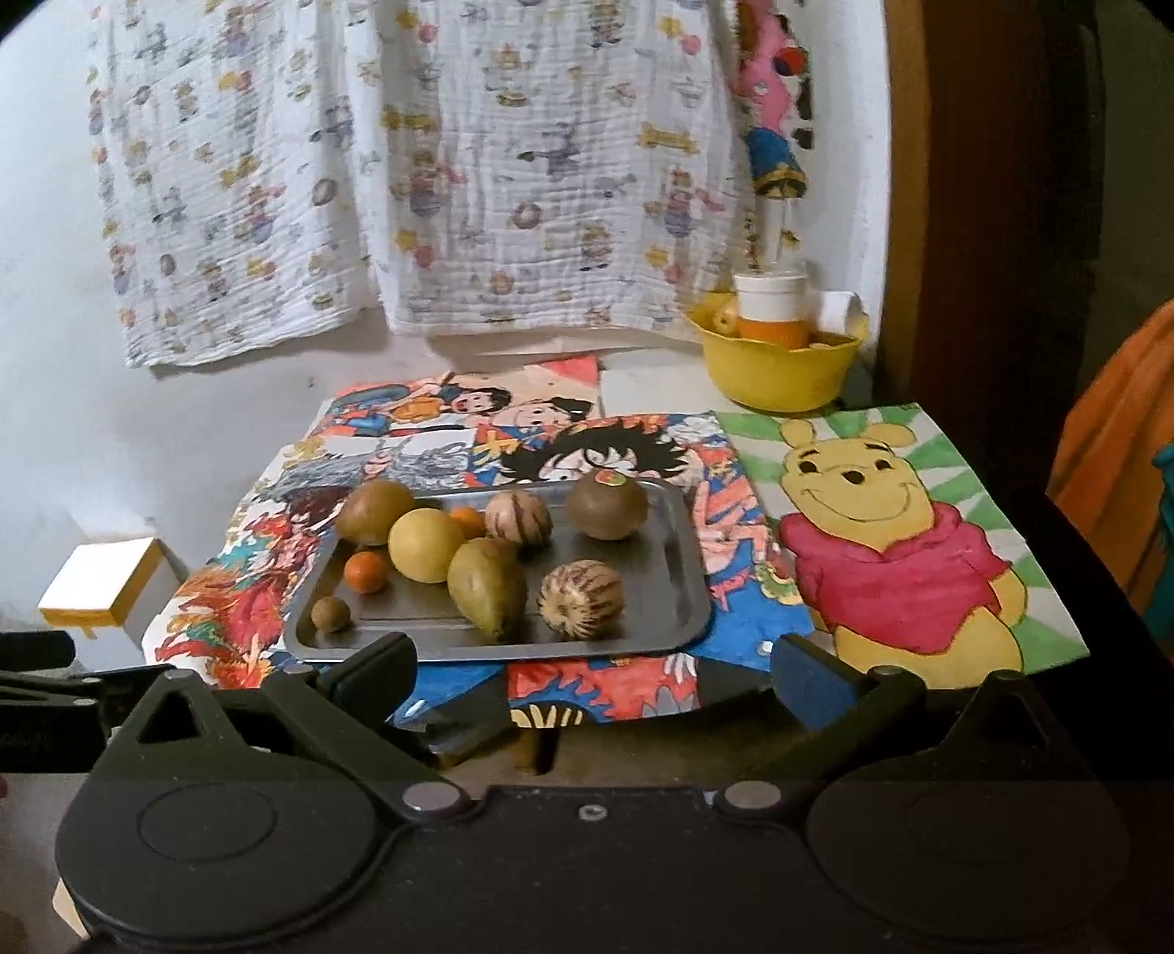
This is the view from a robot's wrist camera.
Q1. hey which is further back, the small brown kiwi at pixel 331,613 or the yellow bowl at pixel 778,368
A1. The yellow bowl.

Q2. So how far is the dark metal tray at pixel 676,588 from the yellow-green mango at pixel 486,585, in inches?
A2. 5.2 inches.

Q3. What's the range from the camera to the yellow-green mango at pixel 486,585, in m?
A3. 0.342 meters.

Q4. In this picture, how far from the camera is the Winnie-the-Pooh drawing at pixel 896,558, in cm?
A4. 39.1 centimeters.

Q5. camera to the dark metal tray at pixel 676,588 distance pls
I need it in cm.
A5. 38.3 centimeters.

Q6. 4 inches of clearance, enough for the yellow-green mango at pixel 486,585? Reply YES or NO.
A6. YES.

